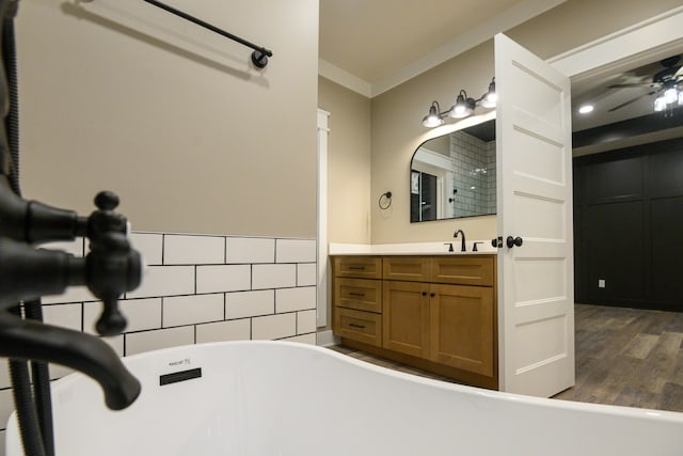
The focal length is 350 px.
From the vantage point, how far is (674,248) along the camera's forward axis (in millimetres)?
4555

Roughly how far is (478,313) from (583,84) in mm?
1682

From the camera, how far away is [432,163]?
3.04 m

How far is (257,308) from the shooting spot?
1174 mm

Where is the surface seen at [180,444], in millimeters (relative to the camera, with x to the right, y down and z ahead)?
(-396, 534, 853)

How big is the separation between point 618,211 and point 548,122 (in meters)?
4.10

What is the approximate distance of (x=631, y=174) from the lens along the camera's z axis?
499 cm

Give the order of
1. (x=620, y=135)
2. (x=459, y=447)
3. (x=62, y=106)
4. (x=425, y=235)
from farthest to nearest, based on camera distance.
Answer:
(x=620, y=135) → (x=425, y=235) → (x=62, y=106) → (x=459, y=447)

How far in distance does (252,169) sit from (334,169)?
6.77 feet

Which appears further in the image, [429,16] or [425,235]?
[425,235]

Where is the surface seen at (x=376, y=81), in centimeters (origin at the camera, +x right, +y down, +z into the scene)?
(35, -147, 349)

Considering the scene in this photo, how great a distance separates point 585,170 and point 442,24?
13.8 feet

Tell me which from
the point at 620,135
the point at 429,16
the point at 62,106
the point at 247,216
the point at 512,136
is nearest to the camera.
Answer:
the point at 62,106

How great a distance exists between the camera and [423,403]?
76 cm

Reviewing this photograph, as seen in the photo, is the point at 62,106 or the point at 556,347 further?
the point at 556,347

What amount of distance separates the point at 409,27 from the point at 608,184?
14.4ft

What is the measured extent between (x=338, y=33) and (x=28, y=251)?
2985 mm

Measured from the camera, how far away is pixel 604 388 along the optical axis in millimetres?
2088

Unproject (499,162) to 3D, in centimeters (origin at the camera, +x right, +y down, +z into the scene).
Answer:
(83, -34, 180)

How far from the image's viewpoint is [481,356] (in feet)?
6.54

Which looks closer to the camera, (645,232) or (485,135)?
(485,135)

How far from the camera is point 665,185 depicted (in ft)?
15.3

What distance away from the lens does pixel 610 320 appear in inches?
160
